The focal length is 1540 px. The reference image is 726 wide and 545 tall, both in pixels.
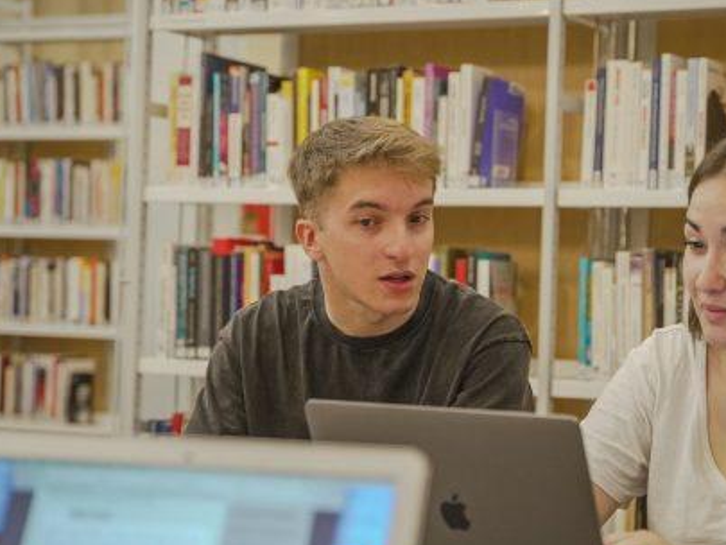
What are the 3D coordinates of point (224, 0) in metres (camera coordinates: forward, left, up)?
(3.80, 0.34, 0.67)

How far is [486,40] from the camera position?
3.80 meters

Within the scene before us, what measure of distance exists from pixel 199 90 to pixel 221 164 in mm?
190

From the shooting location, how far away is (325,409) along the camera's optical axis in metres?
1.60

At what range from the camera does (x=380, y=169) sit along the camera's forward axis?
2.42m

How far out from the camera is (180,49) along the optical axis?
5.00 m

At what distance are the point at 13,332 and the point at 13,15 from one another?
1.51m

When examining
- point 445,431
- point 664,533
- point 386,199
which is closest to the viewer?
point 445,431

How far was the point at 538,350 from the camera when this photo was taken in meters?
3.43

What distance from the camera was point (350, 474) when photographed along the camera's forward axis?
0.90m

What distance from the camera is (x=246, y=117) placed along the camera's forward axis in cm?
377

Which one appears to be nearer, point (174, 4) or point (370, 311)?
point (370, 311)

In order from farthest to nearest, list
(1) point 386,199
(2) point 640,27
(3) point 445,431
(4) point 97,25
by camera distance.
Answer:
(4) point 97,25 → (2) point 640,27 → (1) point 386,199 → (3) point 445,431

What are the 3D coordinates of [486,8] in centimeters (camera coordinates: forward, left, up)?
(346, -28, 59)

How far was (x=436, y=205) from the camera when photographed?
360 centimetres

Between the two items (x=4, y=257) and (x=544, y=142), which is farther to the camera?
(x=4, y=257)

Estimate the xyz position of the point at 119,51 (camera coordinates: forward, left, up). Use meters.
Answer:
(6.80, 1.07, 0.97)

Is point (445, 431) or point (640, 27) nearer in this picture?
point (445, 431)

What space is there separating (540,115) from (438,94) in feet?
1.02

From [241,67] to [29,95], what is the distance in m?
2.93

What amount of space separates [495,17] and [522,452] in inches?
83.4

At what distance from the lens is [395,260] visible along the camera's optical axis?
7.74 feet

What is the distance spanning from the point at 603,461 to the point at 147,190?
1982mm
